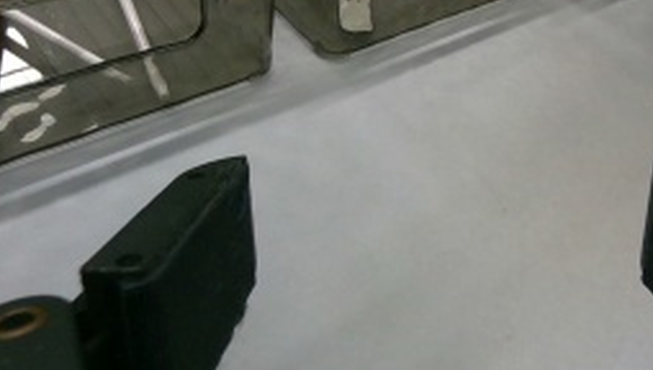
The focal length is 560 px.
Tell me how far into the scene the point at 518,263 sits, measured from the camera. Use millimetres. Around 205 millimetres.
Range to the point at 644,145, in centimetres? Around 25.3 centimetres.
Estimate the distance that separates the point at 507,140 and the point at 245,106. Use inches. Around 4.6 inches.
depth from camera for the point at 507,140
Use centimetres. Around 24.6 centimetres.
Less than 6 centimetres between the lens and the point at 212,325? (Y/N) N.
